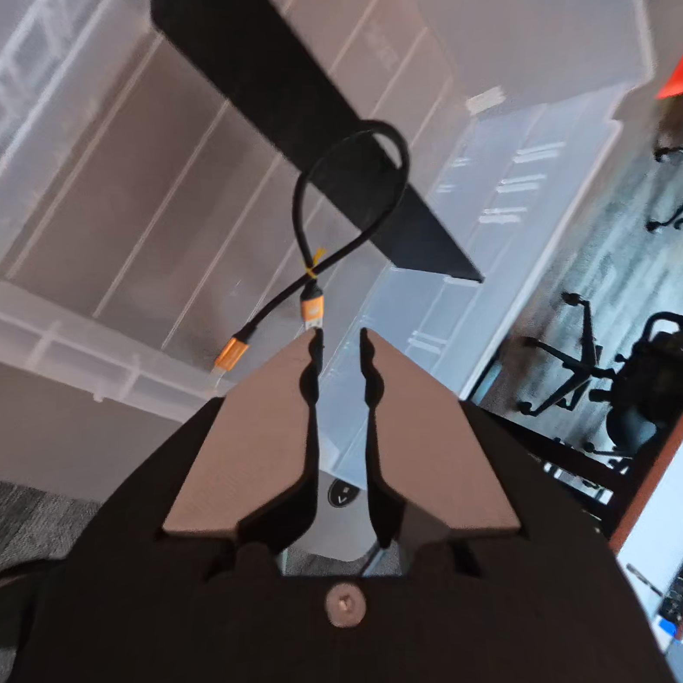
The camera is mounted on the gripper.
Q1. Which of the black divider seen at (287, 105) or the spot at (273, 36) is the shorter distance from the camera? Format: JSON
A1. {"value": "spot at (273, 36)"}

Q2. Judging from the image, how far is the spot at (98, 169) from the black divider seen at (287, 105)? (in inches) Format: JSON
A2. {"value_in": 3.7}

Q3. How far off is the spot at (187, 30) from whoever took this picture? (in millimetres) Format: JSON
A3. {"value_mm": 160}

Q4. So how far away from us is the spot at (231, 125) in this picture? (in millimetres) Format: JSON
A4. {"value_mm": 194}

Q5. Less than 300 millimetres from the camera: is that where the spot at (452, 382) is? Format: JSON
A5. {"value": true}

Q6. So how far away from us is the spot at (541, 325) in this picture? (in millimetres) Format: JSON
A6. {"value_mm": 1772}

